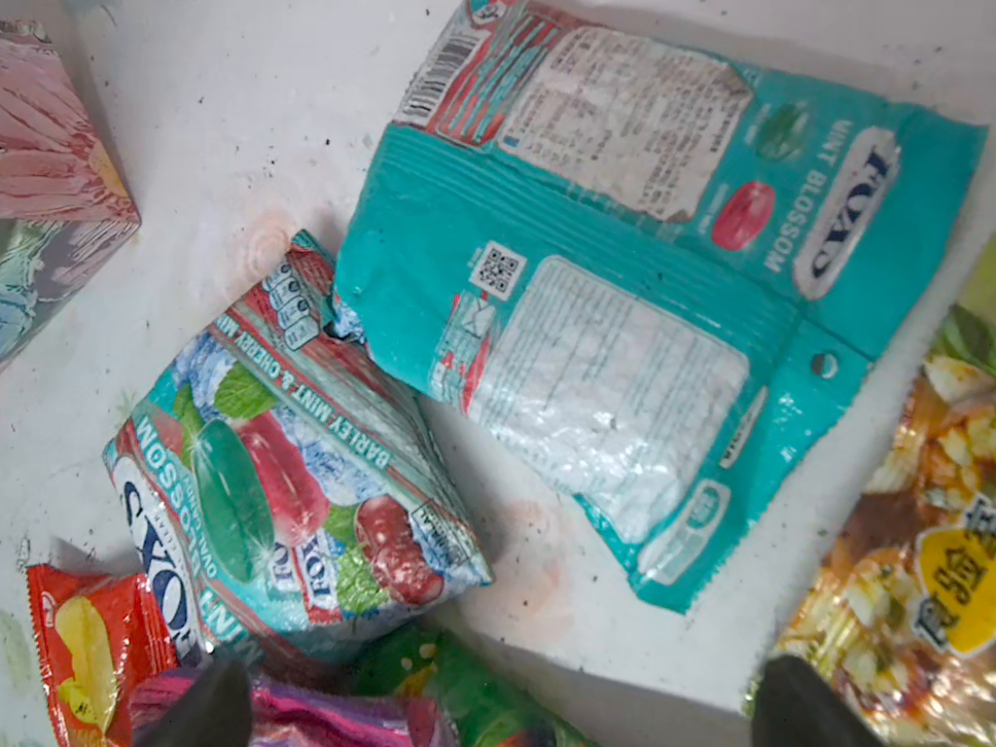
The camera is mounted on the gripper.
**How far must the end effector travel sideways and vertically to aim directly at the teal packet @ (649, 241)? A rough figure will do. Don't use digits.**
Thirty-five millimetres right; twenty-one millimetres up

**To grab the red packet @ (101, 627), do I steer left or right?**
Left

**How far ahead along the tool axis is the red packet @ (101, 627) from the TCP? A rough figure will do. Don't use digits.**
One hundred thirty-three millimetres

